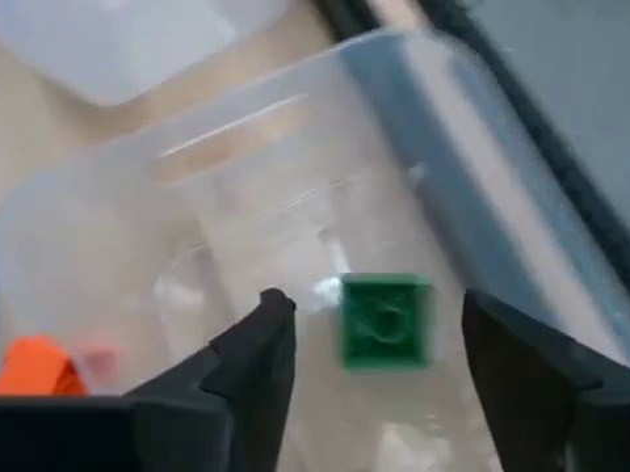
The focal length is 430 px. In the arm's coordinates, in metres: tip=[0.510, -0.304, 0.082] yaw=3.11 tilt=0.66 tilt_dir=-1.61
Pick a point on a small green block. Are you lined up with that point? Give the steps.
Small green block: pixel (383, 319)
Spot straight below the gripper: (363, 328)
Gap right in the image ≈ 0.008 m
Gap up in the image ≈ 0.003 m
Image right, in the arm's axes = (cos(yaw), sin(yaw)) = (cos(3.11), sin(3.11)) = (-1.000, 0.032)
Image up, in the arm's axes = (-sin(yaw), cos(yaw)) = (-0.032, -1.000)
Move = gap right × image right + gap up × image up = 0.008 × (-1.000, 0.032) + 0.003 × (-0.032, -1.000) = (-0.008, -0.003) m
New position = tip + move = (0.510, -0.304) + (-0.008, -0.003) = (0.502, -0.307) m
Length of the move = √((-0.008)² + (-0.003)²) = 0.009 m
Lined up (within 0.02 m)? 0.009 < 0.02, so yes
